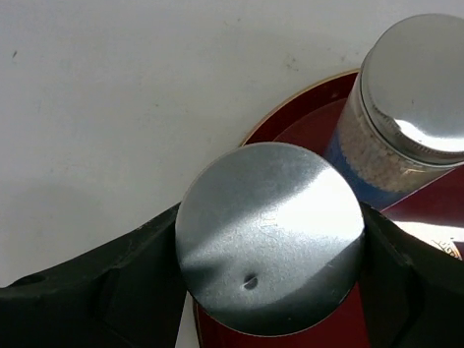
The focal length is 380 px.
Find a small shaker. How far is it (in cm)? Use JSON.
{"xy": [434, 97], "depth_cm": 13.7}
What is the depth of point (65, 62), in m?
0.30
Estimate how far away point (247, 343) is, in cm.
25.3
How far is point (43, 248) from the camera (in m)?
0.26
